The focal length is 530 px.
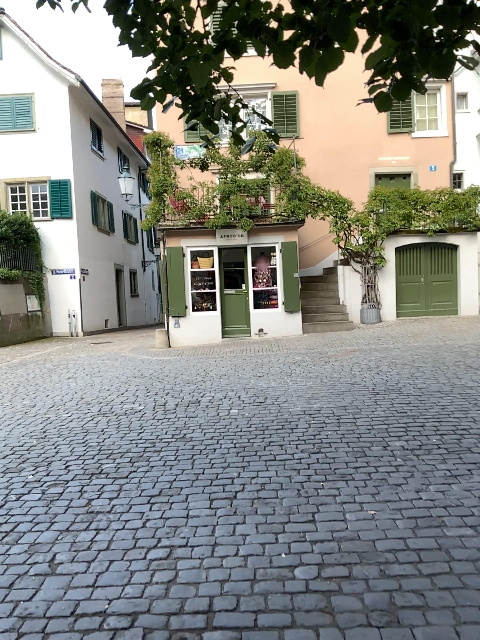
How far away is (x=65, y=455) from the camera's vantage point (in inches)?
192

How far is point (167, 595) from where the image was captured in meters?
2.61

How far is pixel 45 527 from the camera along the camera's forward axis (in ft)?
11.2

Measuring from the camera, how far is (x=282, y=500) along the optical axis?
11.9ft

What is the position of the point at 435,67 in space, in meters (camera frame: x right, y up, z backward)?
(0.87, 1.12, -2.38)

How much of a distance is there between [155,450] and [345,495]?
1954mm

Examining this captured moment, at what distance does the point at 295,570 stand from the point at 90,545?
1237mm

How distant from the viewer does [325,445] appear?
4.69m

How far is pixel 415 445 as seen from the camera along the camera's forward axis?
449 cm

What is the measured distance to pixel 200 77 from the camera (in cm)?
223

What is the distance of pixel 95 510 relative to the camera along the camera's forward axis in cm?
364

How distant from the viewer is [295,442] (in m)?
4.82

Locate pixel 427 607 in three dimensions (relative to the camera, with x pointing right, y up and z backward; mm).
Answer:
(846, -1312, -2408)

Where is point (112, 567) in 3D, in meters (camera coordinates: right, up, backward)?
(-0.70, -1.36, -2.89)

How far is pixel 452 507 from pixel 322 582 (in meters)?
1.17
